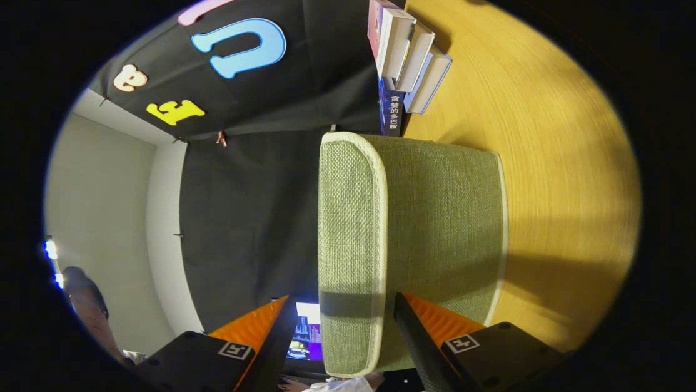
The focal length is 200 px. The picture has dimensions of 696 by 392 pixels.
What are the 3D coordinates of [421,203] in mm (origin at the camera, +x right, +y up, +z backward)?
(57, -6, -151)

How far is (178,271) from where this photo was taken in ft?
3.610

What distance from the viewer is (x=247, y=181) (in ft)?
3.709

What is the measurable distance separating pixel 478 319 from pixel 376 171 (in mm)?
193

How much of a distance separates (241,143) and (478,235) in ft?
4.533

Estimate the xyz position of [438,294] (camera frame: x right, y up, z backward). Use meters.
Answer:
(0.077, -0.093, -0.141)

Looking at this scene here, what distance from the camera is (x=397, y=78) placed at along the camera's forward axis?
0.927 ft

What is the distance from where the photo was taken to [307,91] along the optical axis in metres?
0.821

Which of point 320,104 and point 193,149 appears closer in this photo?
point 320,104

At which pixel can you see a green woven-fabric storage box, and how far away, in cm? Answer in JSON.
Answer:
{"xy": [446, 231], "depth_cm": 14.9}

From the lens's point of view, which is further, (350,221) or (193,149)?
(193,149)

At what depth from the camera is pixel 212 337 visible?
0.195 feet

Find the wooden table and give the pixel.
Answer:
(559, 168)

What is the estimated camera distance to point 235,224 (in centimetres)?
109.1

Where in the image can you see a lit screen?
[307,337]

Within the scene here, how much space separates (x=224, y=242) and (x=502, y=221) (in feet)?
4.376

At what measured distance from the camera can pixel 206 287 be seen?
3.333 ft

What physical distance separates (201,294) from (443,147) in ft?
5.357

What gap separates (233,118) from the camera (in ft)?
3.302

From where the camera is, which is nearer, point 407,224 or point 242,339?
point 242,339
